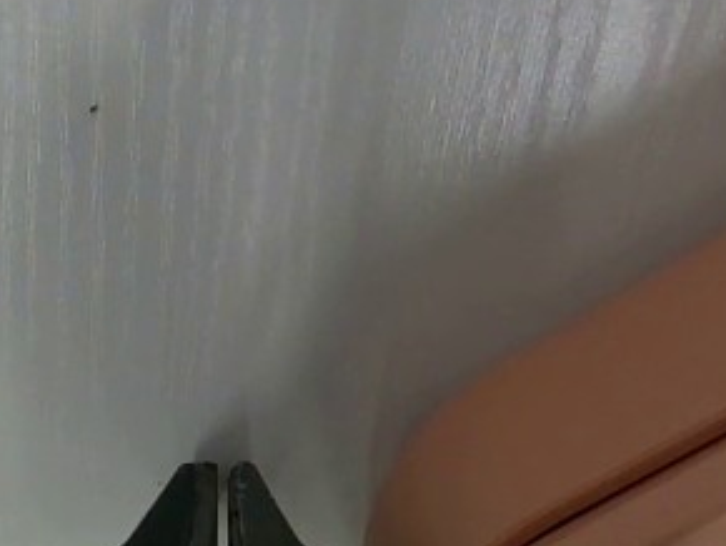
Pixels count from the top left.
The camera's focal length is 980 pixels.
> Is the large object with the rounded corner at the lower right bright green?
No, it is orange-brown.
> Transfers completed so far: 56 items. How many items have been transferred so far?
So far, 56 items have been transferred.
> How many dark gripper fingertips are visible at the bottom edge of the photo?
Two dark gripper fingertips are visible.
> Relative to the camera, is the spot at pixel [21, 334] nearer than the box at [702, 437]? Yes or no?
No.
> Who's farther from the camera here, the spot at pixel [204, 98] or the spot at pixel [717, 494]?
The spot at pixel [204, 98].
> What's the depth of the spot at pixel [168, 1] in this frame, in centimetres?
Approximately 12.4 cm.
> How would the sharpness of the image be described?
Somewhat soft and blurry.
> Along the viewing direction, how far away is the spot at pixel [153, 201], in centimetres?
Approximately 13.2 cm.
